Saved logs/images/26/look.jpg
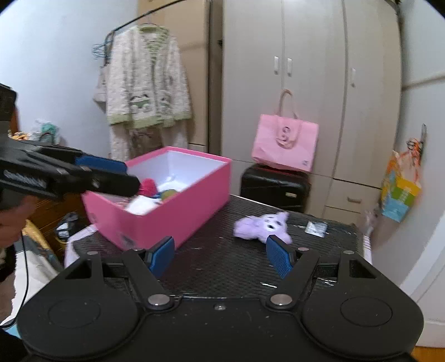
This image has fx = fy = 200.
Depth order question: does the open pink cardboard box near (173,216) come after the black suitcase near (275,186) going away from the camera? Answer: no
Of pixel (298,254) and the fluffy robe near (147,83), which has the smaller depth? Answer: pixel (298,254)
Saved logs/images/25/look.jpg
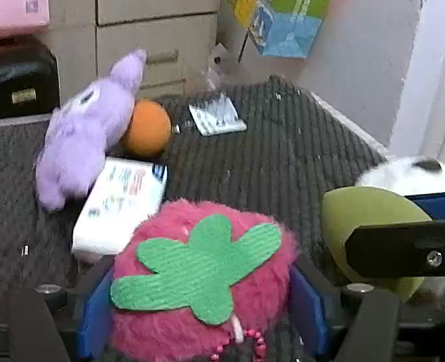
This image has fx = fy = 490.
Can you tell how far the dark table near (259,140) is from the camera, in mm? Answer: approx. 403 millimeters
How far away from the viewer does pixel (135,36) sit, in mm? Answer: approx. 1183 millimeters
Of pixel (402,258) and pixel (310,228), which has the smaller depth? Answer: pixel (402,258)
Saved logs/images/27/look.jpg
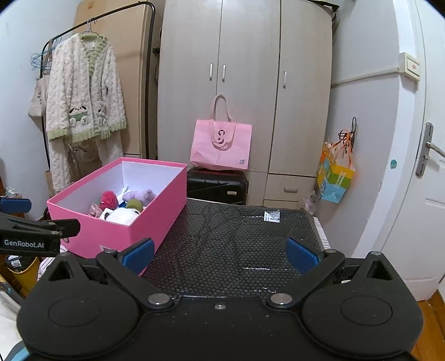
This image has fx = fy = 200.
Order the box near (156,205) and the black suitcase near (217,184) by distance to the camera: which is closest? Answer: the box
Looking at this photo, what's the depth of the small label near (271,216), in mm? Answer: approx. 518 millimeters
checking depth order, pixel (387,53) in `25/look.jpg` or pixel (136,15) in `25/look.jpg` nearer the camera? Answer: pixel (387,53) in `25/look.jpg`
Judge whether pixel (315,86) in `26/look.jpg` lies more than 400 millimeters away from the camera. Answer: yes
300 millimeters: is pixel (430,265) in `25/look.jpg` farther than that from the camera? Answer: no
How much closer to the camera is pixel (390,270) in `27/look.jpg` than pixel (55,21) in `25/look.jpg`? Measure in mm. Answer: 988 millimeters
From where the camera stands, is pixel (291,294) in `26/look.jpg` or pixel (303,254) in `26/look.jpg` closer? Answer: pixel (291,294) in `26/look.jpg`
